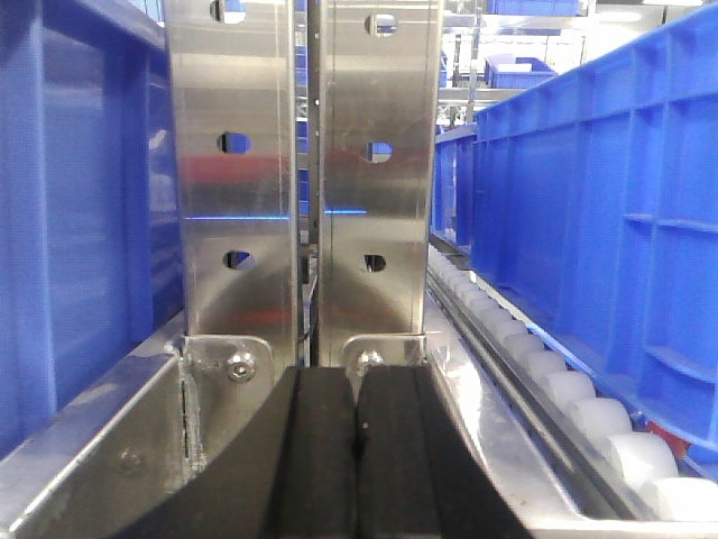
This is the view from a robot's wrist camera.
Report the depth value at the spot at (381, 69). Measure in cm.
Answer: Maybe 21.8 centimeters.
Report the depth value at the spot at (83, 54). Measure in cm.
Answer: Maybe 22.4 centimeters.
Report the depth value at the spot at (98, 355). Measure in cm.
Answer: Maybe 25.9 centimeters.
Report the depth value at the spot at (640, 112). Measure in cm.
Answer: Maybe 24.1 centimeters.
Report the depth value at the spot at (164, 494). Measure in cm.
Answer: Maybe 24.6 centimeters.
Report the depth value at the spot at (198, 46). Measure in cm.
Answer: Maybe 21.4 centimeters.
